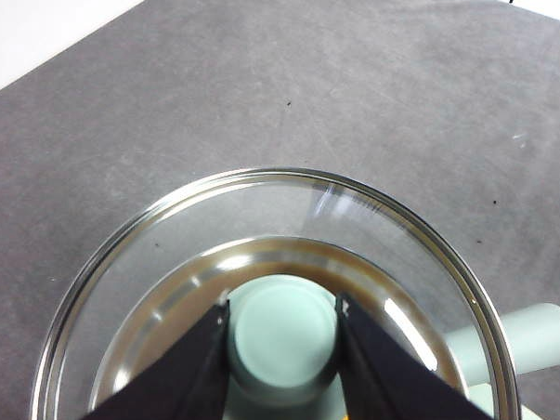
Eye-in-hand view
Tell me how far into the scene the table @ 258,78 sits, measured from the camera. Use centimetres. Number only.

51.5

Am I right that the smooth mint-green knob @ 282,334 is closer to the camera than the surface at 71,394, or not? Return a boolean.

True

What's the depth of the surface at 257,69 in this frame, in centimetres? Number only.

52.4

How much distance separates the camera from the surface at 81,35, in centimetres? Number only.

55.4

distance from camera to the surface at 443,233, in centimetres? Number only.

39.1

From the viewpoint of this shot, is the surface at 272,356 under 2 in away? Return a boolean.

False

